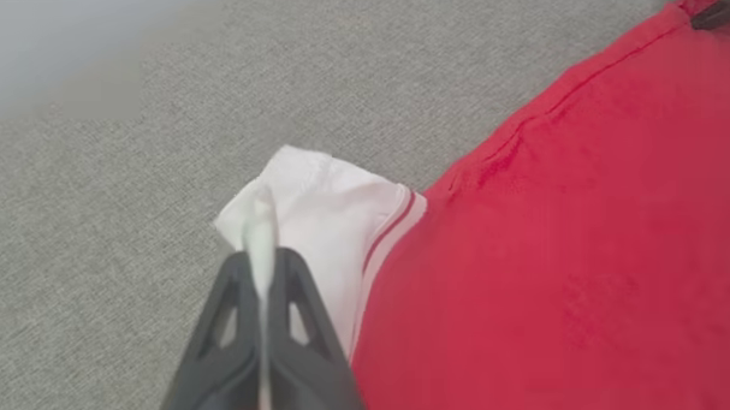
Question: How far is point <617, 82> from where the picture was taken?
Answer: about 31.3 cm

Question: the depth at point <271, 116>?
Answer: about 30.1 cm

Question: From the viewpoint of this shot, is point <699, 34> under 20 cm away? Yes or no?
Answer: no

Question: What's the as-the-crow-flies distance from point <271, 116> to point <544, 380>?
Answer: about 17.7 cm

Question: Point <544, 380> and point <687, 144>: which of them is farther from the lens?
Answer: point <687, 144>

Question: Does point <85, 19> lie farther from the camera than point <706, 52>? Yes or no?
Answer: yes

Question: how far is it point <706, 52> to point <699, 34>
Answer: about 1.4 cm

